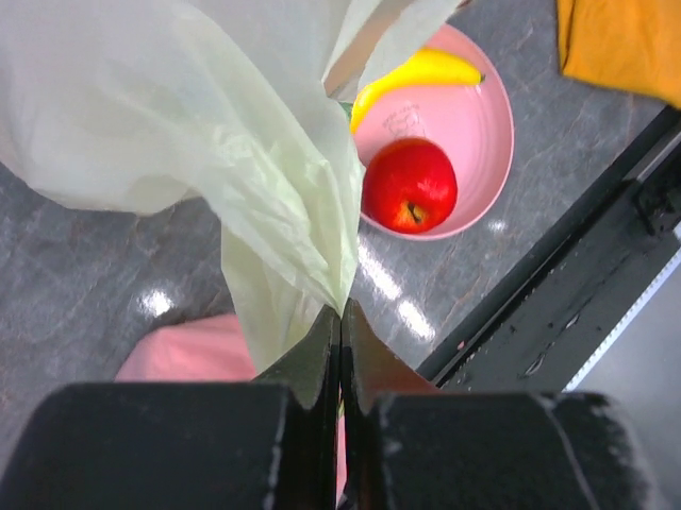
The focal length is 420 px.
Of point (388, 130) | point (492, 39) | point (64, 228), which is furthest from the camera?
point (492, 39)

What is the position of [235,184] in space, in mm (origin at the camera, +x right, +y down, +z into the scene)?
(-35, -23, 132)

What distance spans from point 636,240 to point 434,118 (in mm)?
305

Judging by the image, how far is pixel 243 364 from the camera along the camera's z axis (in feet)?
1.06

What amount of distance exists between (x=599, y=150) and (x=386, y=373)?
1.675 ft

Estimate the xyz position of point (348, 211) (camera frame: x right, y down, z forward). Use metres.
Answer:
(0.001, -0.015, 0.139)

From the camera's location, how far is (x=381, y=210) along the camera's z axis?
1.105ft

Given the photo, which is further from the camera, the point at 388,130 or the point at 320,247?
the point at 388,130

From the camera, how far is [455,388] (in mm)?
424

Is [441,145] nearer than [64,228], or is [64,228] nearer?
[64,228]

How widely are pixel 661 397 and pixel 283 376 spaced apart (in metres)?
0.62

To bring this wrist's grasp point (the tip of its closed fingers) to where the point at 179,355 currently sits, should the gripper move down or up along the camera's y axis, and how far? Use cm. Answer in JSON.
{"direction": "down", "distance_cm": 5.1}

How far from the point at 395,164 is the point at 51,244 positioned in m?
0.27

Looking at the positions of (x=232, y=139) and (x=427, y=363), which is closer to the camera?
(x=232, y=139)

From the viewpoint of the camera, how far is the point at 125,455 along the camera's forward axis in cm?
3.0

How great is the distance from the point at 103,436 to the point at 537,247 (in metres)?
0.49

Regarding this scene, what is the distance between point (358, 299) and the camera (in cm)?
38.7

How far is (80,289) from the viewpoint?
12.35 inches

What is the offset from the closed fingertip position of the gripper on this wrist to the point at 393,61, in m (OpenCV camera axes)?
(0.024, -0.112, 0.049)

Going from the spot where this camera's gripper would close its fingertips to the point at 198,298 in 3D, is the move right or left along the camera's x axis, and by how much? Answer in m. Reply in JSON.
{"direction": "left", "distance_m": 0.120}

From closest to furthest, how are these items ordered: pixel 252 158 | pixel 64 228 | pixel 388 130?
pixel 252 158
pixel 64 228
pixel 388 130

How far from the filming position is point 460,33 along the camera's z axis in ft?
1.25

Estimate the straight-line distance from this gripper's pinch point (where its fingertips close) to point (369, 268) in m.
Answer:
0.24

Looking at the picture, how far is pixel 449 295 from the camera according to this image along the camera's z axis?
419 millimetres

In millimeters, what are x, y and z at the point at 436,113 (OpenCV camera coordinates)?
(87, -138, 401)

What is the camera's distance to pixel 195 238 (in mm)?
340

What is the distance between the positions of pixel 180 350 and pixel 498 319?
0.32 metres
